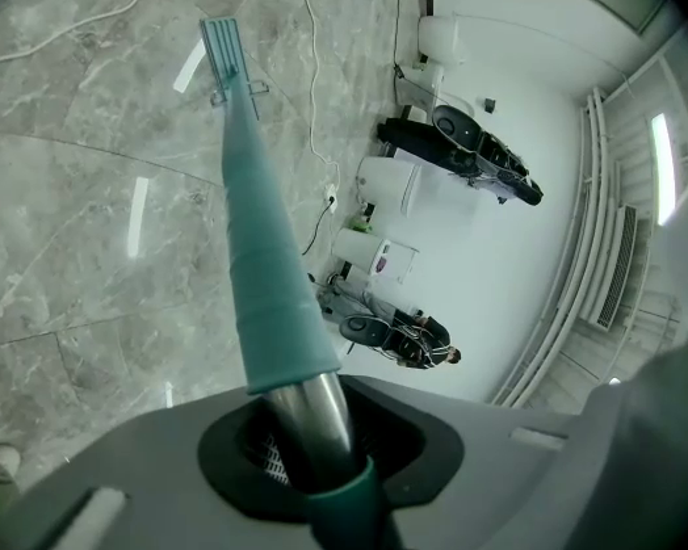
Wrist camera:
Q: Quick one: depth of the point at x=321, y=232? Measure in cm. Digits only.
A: 140.8
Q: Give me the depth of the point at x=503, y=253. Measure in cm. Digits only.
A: 214.6
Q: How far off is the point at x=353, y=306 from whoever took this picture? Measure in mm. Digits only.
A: 2016
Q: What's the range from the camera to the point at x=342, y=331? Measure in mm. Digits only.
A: 1780
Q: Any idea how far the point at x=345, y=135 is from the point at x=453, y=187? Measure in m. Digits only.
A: 1.741
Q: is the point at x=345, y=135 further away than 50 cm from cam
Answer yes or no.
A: yes
